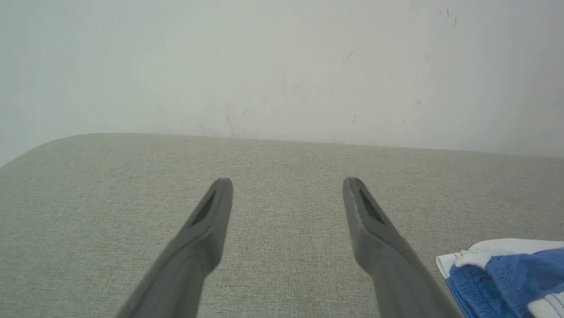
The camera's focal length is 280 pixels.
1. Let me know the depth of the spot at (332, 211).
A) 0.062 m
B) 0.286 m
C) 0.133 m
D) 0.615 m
B
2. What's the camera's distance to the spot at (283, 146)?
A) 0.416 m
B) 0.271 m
A
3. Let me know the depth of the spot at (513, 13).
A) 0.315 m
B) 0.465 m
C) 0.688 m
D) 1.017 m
B
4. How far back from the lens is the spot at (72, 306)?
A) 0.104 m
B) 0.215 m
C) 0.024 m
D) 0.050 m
B
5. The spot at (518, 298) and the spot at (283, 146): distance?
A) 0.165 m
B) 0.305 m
B
